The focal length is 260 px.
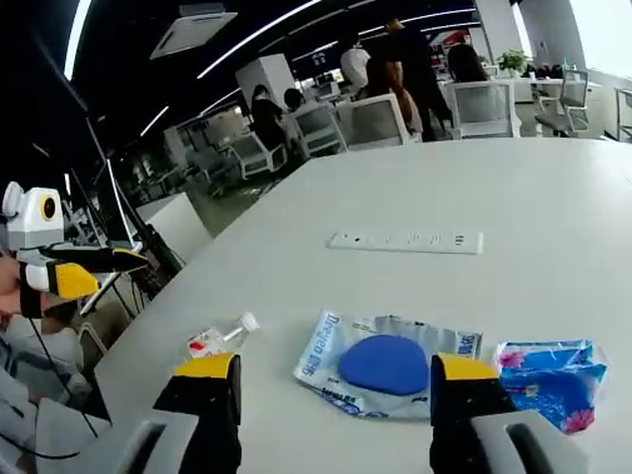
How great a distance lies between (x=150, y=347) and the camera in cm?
46.3

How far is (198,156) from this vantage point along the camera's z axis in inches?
183.76

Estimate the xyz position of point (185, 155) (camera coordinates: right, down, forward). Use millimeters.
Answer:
(-2764, -1709, 4925)

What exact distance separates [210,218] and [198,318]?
3.409 m

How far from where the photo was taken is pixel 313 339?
0.321 m

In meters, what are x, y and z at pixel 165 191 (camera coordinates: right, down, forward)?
(-3.091, -0.920, 4.751)

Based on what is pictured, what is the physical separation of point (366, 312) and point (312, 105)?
8.875ft

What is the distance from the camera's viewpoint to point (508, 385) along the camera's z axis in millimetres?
173

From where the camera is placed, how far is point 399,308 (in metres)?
0.345

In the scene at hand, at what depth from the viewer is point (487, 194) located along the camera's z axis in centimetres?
47.6

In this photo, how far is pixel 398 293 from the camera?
36.9cm

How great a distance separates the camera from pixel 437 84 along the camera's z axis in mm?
2115

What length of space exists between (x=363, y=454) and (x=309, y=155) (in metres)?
3.005

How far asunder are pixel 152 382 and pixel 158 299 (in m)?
0.304

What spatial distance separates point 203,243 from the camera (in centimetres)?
216.9

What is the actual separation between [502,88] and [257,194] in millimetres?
3228

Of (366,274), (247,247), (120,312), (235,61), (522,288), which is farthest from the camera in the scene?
(235,61)

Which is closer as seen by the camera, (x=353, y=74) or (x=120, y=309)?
(x=120, y=309)

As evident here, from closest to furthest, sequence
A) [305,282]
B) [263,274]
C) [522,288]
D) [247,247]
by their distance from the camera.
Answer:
[522,288] < [305,282] < [263,274] < [247,247]

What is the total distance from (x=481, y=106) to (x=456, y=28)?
458.3 cm

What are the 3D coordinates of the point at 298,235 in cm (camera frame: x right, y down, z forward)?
(-4.1, -0.3, 62.7)

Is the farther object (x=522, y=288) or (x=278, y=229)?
(x=278, y=229)

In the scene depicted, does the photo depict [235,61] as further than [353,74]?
Yes
